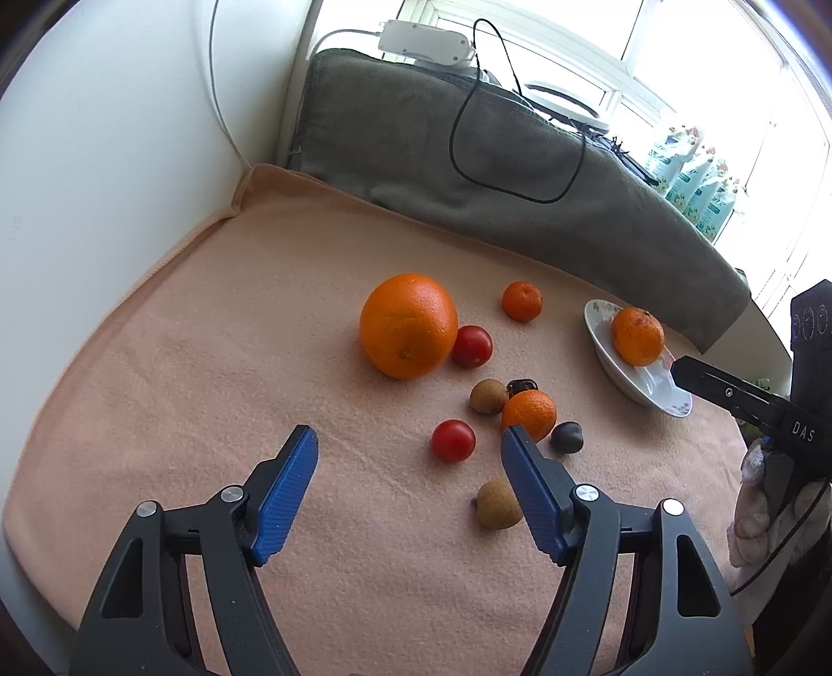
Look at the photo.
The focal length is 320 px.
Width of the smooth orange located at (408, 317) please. roughly 6.4 centimetres
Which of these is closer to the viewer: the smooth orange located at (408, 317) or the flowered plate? the smooth orange
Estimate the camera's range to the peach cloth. I'd say 18.5 centimetres.
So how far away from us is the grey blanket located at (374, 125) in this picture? About 30.4 centimetres.
